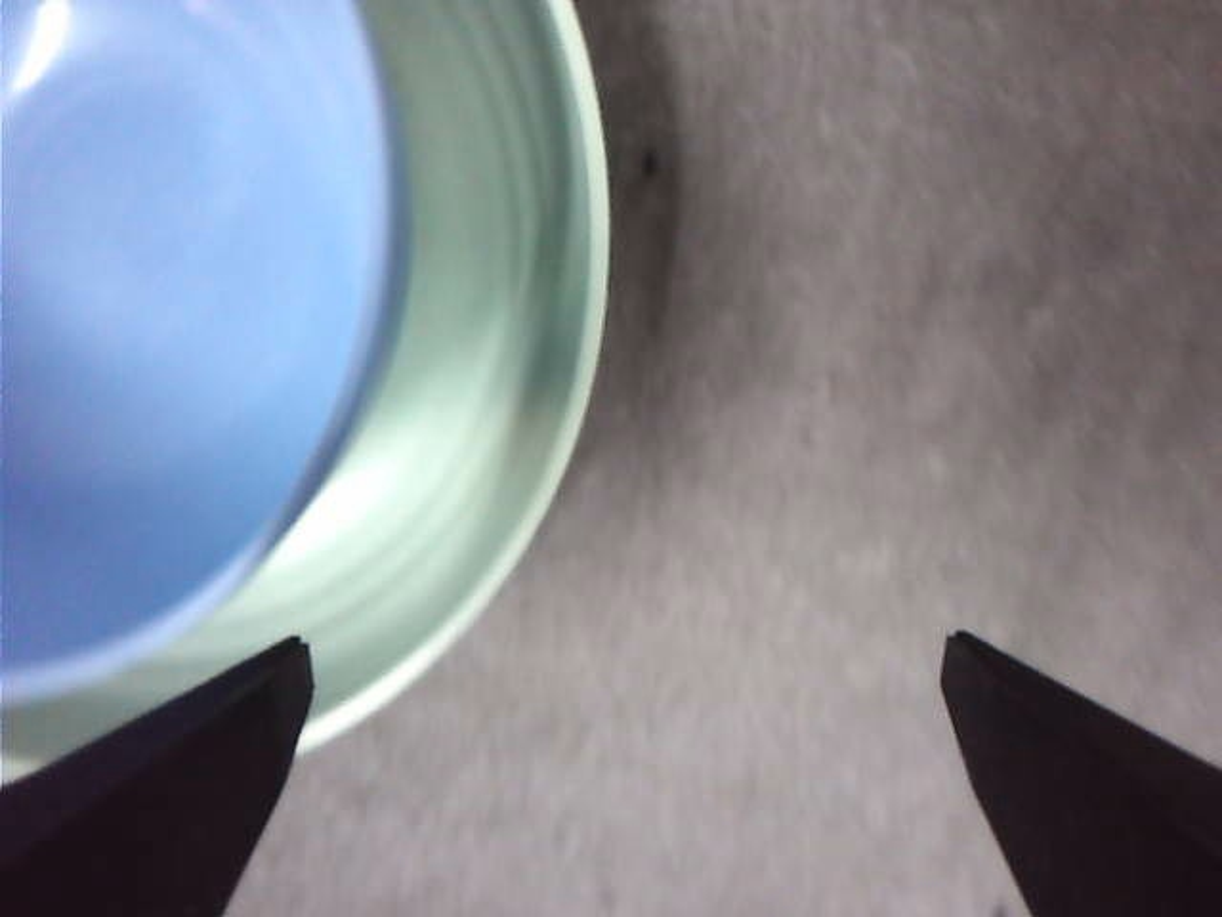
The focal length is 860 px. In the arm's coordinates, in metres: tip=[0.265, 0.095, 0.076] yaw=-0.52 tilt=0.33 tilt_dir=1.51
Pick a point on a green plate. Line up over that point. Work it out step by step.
Green plate: at (426, 514)
Where the gripper would land: (669, 579)
Error right in the picture ≈ -0.048 m
Error up in the picture ≈ 0.014 m
Picture right, in the arm's axes = (cos(yaw), sin(yaw)) = (cos(-0.52), sin(-0.52)) = (0.868, -0.497)
Picture up, in the arm's axes = (-sin(yaw), cos(yaw)) = (0.497, 0.868)
Move = error right · picture right + error up · picture up = -0.048 · (0.868, -0.497) + 0.014 · (0.497, 0.868) = (-0.035, 0.036) m
Target = tip + move = (0.265, 0.095) + (-0.035, 0.036) = (0.230, 0.131) m
Distance to move = √((-0.035)² + 0.036²) = 0.050 m
Lined up already (within 0.02 m)? 0.050 ≥ 0.02, so no
